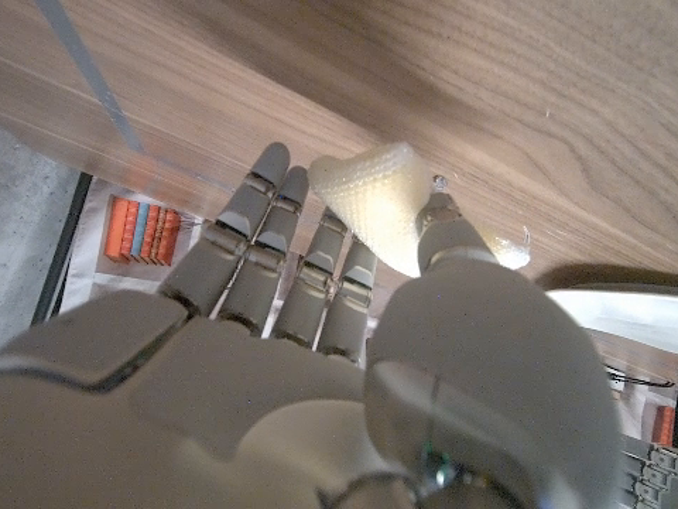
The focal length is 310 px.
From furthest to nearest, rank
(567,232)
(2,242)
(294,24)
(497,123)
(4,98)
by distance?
1. (2,242)
2. (4,98)
3. (567,232)
4. (497,123)
5. (294,24)

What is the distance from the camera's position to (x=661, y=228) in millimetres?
218

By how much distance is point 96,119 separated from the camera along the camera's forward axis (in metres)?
0.314

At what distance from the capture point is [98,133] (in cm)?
34.7

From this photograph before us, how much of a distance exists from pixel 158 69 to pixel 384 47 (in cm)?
15.6

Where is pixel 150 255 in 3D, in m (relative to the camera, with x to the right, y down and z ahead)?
(-0.372, 0.002, 0.601)

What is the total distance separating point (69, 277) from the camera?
55.5 cm

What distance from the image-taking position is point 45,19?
191 mm

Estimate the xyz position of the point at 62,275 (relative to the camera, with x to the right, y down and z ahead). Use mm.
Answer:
(-508, 35, 552)

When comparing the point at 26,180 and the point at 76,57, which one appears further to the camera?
the point at 26,180

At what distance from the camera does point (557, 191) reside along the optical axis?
21.1cm

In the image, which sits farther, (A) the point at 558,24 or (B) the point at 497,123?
(B) the point at 497,123

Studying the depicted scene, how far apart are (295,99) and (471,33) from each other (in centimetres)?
10.5

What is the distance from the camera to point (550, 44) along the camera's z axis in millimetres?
127

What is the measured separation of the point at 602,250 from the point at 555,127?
6.49 inches

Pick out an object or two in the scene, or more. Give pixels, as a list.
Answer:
- sponge [379,201]

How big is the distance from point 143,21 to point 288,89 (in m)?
0.084

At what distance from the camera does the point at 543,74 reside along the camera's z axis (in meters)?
0.139
